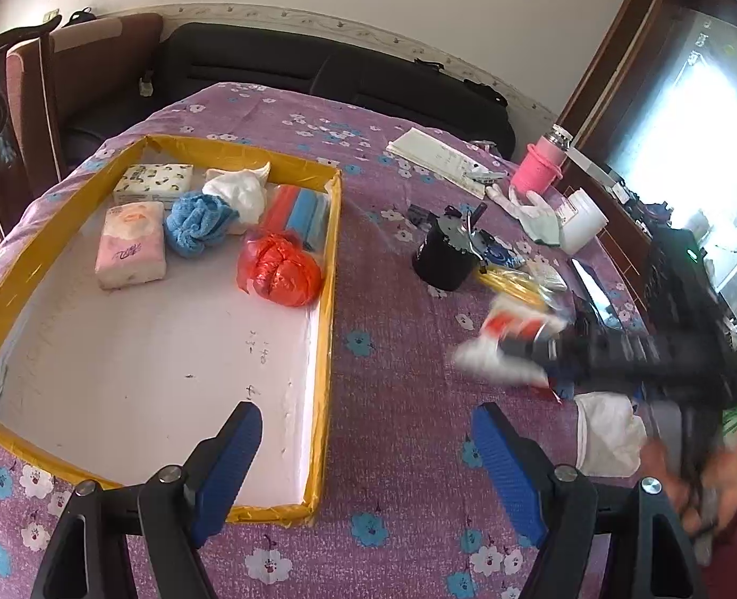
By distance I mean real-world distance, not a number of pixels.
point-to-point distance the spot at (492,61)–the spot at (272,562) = 2044 millimeters
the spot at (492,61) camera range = 1356 millimeters
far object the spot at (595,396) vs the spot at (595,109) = the spot at (595,109)
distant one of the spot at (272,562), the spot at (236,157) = the spot at (236,157)
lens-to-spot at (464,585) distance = 136 millimeters
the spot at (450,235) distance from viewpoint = 291 millimeters
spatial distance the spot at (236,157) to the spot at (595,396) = 437 millimeters
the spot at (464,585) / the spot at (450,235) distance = 280 millimeters
